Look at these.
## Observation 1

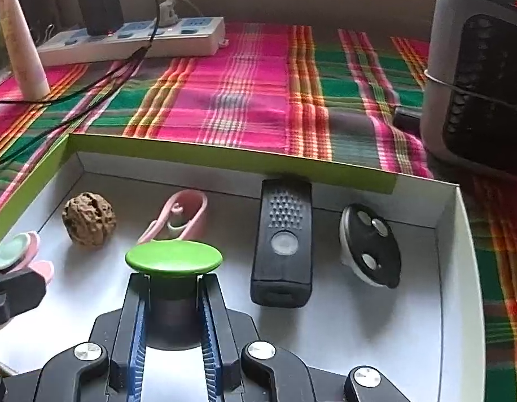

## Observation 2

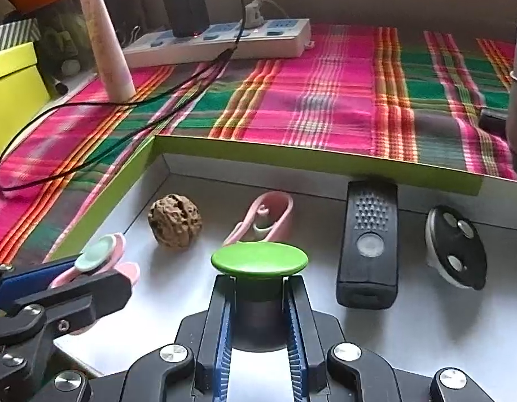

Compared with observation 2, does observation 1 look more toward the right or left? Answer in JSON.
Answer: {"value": "right"}
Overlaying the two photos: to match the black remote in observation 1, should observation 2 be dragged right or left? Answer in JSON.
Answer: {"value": "left"}
